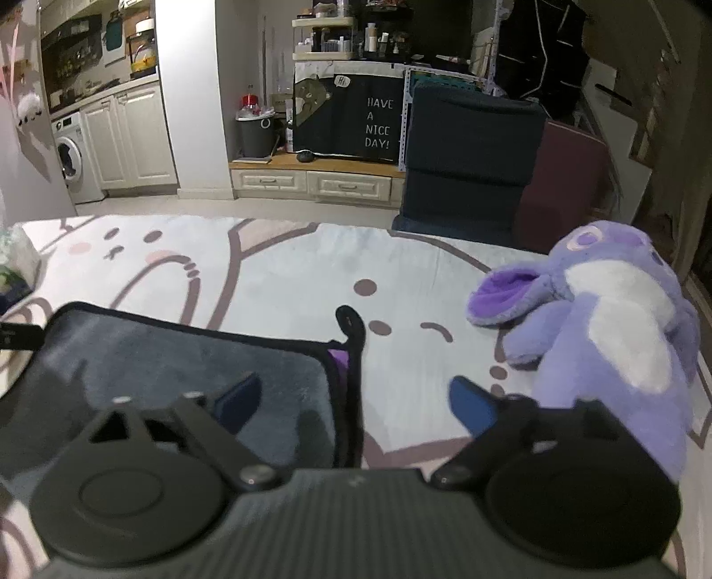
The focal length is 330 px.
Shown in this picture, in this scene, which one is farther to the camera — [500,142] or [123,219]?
[500,142]

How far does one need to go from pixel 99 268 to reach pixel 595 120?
2049 mm

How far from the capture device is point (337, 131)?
5.543ft

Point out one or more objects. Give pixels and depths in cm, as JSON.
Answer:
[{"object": "purple plush toy", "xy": [609, 320], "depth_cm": 17.3}]

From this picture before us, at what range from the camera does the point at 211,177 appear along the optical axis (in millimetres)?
1886

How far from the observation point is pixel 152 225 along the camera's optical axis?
1.161 feet

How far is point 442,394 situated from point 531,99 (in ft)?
5.537

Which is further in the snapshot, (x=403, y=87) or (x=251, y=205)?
(x=251, y=205)

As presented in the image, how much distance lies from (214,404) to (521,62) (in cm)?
176.0

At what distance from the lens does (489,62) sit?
47.73 inches

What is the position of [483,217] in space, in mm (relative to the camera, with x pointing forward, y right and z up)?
(944, 393, 262)

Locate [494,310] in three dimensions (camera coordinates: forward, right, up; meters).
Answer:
(0.247, 0.110, -0.007)

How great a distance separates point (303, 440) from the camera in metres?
0.174

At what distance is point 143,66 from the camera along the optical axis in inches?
53.57

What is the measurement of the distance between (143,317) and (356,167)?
173.0 cm

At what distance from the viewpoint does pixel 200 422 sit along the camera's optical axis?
0.238 feet

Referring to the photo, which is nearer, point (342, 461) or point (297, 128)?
point (342, 461)

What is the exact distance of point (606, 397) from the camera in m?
0.142
